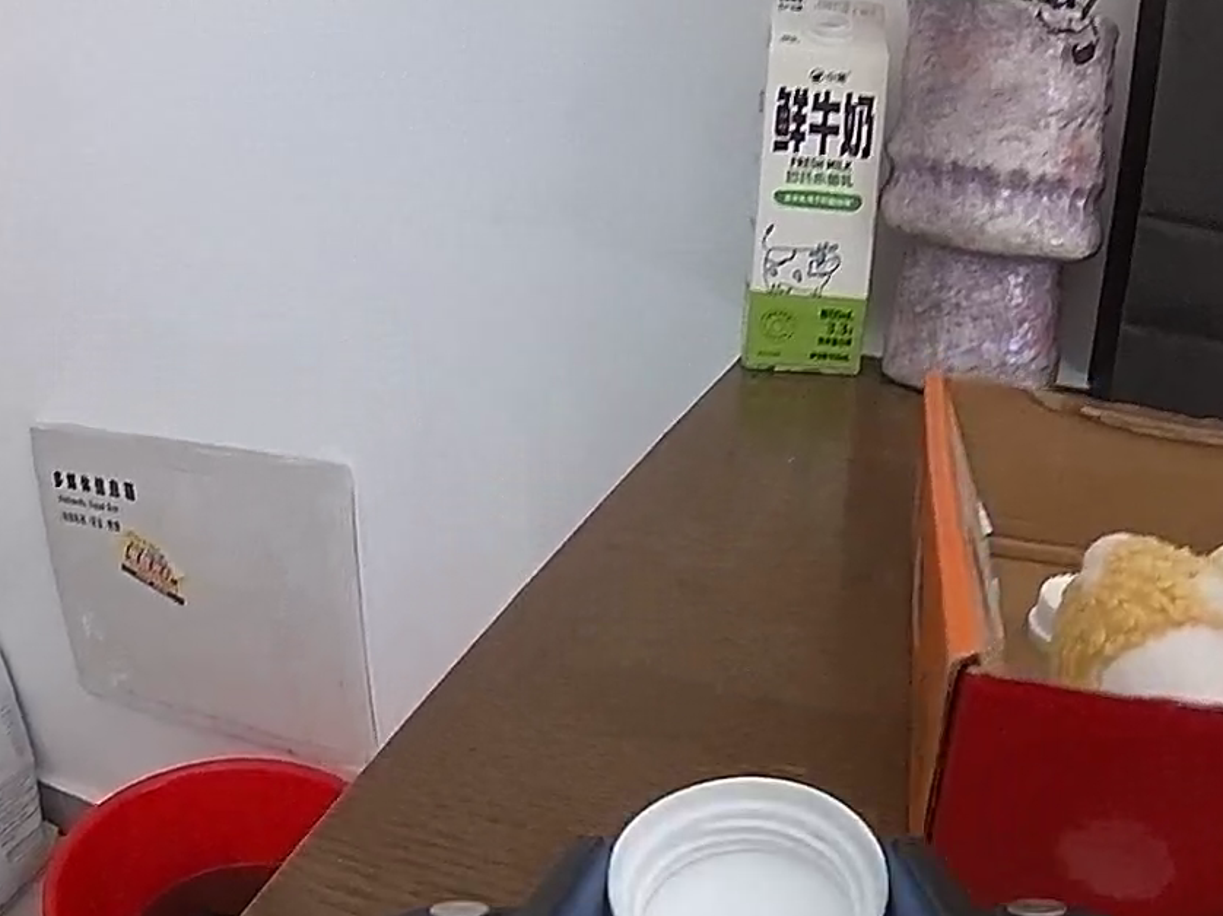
Confirm or deny: the milk carton is wider than 20 centimetres.
1) Yes
2) No

2)

